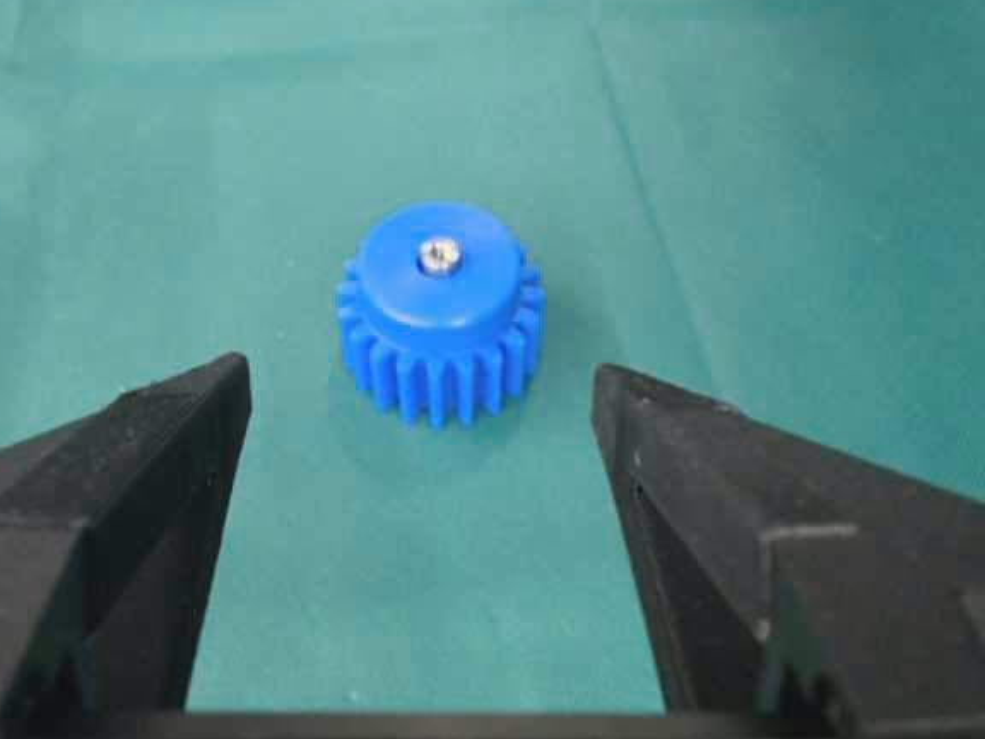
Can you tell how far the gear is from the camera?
32.4 centimeters
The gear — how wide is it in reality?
6.1 centimeters
